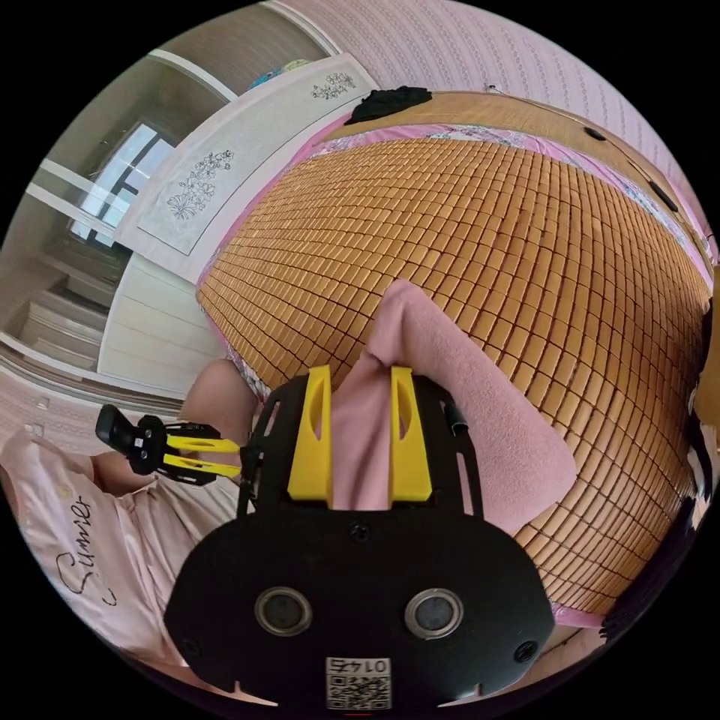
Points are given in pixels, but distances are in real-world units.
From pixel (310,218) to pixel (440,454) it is 0.609 meters.
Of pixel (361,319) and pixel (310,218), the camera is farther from pixel (310,218).
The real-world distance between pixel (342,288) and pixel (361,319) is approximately 0.078 meters.
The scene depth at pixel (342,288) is 0.352 meters.
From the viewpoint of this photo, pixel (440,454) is 0.069 meters away.
